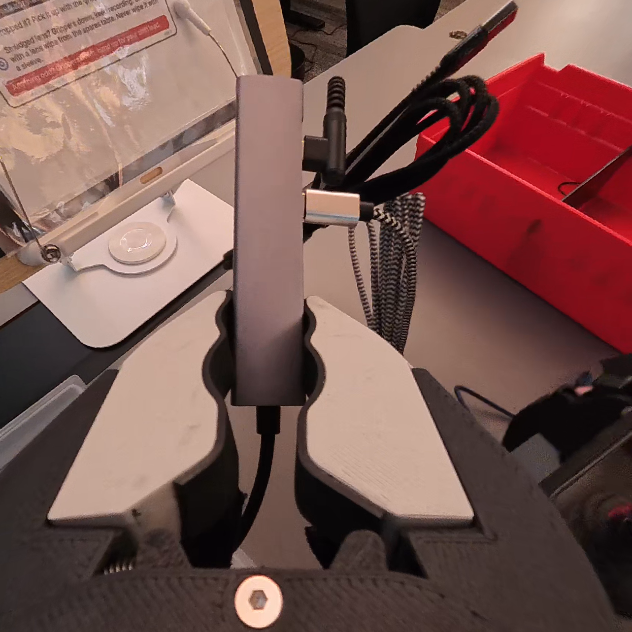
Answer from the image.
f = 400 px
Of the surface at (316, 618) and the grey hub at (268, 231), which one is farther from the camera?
Looks like the grey hub at (268, 231).

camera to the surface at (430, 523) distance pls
6.5 centimetres, roughly.

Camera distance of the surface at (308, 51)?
About 217.3 centimetres.

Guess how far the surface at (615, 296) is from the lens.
It's about 36.8 centimetres away.

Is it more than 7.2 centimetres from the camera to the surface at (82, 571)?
no

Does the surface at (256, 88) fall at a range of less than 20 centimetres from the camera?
yes

